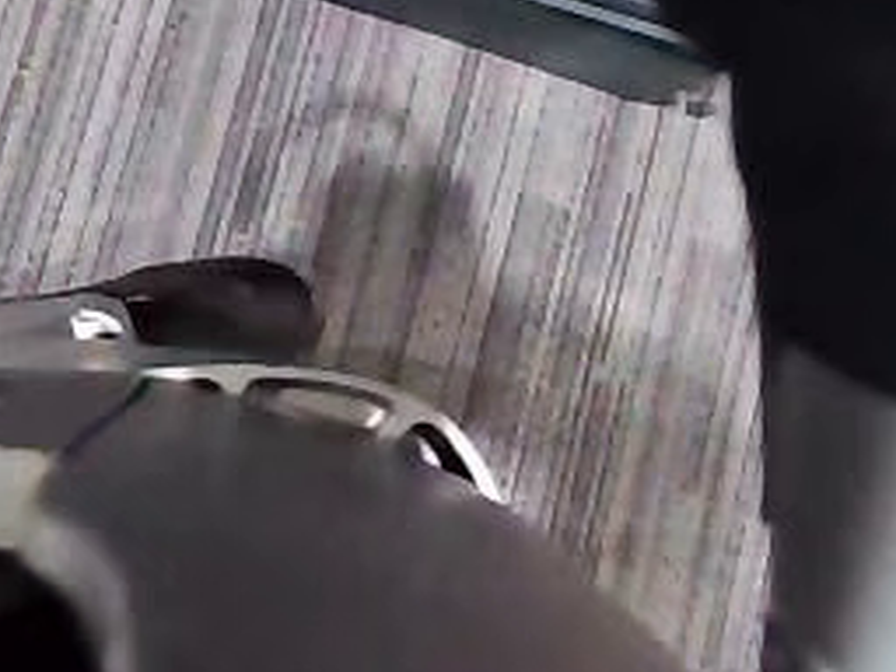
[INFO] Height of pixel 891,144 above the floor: 21 inches
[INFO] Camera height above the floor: 23 inches
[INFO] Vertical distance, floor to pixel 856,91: 21 inches
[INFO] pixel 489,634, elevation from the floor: 20 inches
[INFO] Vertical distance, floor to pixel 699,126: 0 inches
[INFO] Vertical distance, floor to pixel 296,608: 19 inches
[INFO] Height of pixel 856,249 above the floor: 21 inches
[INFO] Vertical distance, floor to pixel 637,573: 0 inches
